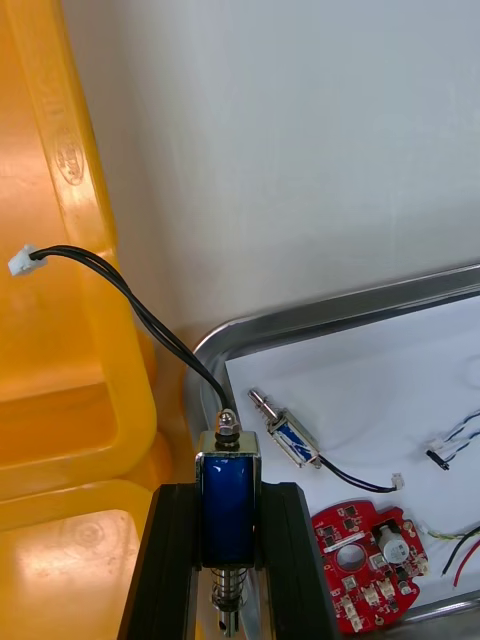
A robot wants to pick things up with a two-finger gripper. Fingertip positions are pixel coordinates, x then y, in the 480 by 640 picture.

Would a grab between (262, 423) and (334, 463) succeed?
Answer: No

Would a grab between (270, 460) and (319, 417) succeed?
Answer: Yes

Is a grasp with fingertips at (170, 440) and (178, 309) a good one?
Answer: No

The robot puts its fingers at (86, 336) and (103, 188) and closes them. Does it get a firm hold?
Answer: Yes

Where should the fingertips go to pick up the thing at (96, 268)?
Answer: [[82, 297], [116, 226]]

